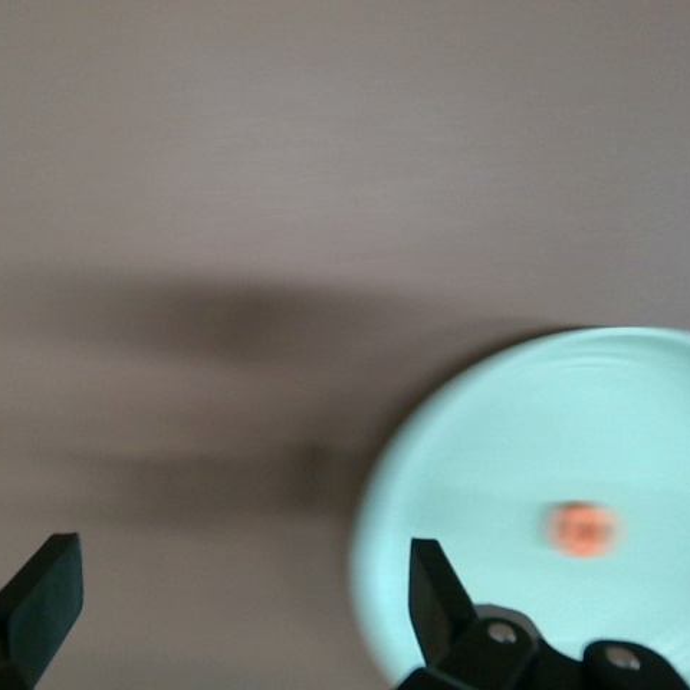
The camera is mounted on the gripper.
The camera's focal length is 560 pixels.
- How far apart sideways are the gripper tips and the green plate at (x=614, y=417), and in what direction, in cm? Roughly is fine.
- Probably 15 cm to the right.
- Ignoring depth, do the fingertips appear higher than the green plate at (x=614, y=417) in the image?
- No.
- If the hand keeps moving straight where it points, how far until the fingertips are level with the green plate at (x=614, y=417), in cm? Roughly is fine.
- 8 cm more.
